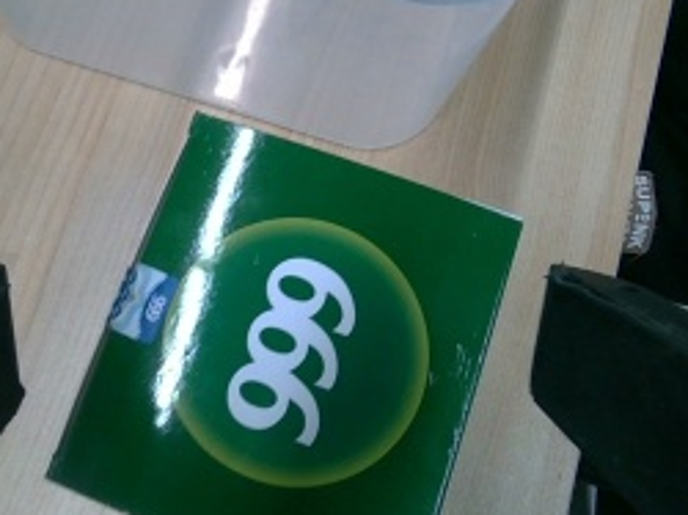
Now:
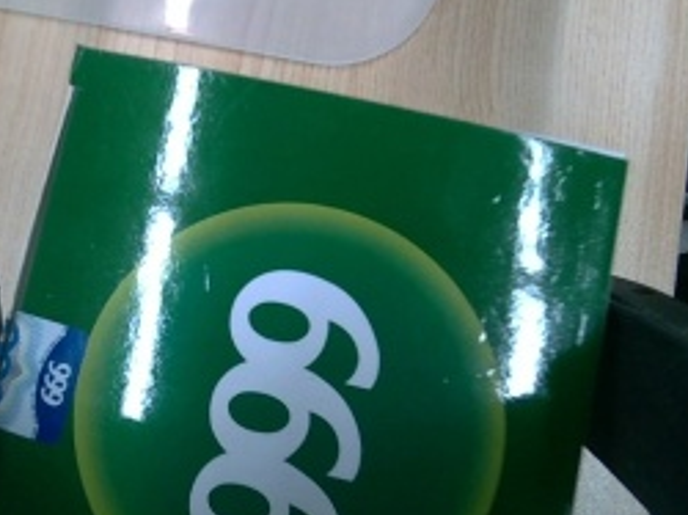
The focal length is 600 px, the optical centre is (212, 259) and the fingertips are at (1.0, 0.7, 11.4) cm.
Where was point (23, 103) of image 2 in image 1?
[123, 145]
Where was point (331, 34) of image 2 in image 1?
[358, 125]
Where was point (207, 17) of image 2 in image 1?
[268, 103]
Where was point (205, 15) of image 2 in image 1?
[267, 100]
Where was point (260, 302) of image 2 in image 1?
[286, 275]
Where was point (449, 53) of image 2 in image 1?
[446, 150]
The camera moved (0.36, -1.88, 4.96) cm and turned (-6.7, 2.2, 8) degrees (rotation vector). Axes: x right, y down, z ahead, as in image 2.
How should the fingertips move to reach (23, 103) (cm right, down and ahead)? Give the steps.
Match in image 1: (123, 145)
Lens distortion: small
Without the rotation = (123, 145) rotated by (6.7, -2.2, -8) degrees = (76, 85)
Shift in x = 76 - 23 = 53 px
Pixels from centre = 76 - 212 = -136 px
Depth = (focal length * move right - pixels from centre * move ahead) / shift = (600 * 0.36 - (-136) * 4.96) / 53 = (216 - (-674.56)) / 53 = 890.56 / 53 = 16.8 cm
Right of the camera = (x - centre x) * depth / focal length = (23 - 212) * 16.8 / 600 = -5.3 cm
Down from the camera = (y - centre y) * depth / focal length = (103 - 259) * 16.8 / 600 = -4.4 cm
Offset = (right, down, depth) - fingertips = (-5.3, -4.4, 16.8) - (1.0, 0.7, 11.4) = (-6.3, -5.1, 5.4) cm
Would the fingertips close on that exact spot? no
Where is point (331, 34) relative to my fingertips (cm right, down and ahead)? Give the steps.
Match in image 1: (358, 125)
Lens distortion: small
Without the rotation = (358, 125) rotated by (6.7, -2.2, -8) degrees = (313, 32)
Shift in x = 313 - 331 = -18 px
Pixels from centre = 313 - 212 = 101 px
Depth = (focal length * move right - pixels from centre * move ahead) / shift = (600 * 0.36 - 101 * 4.96) / (-18) = (216 - 500.96) / (-18) = -284.96 / (-18) = 15.8 cm
Right of the camera = (x - centre x) * depth / focal length = (331 - 212) * 15.8 / 600 = 3.1 cm
Down from the camera = (y - centre y) * depth / focal length = (34 - 259) * 15.8 / 600 = -5.9 cm
Offset = (right, down, depth) - fingertips = (3.1, -5.9, 15.8) - (1.0, 0.7, 11.4) = (2.1, -6.6, 4.4) cm
Would the fingertips close on that exact spot? no
